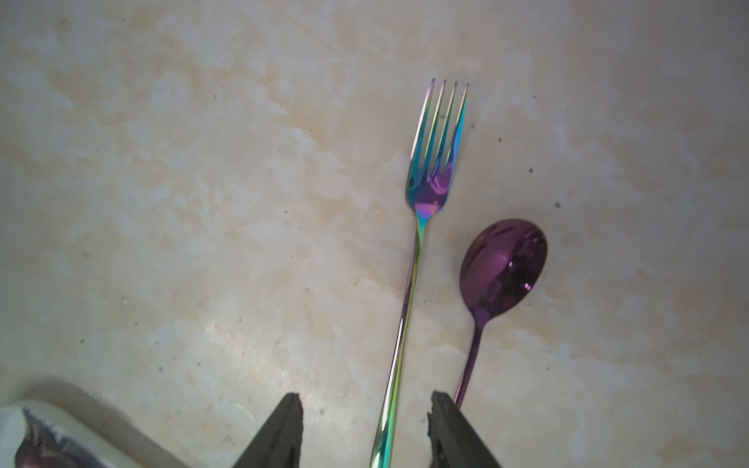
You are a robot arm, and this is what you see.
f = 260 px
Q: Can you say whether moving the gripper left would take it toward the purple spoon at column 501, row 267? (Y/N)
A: N
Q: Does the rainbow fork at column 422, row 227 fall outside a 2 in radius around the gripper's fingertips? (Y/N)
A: Y
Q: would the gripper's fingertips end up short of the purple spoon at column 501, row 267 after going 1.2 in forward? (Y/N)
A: Y
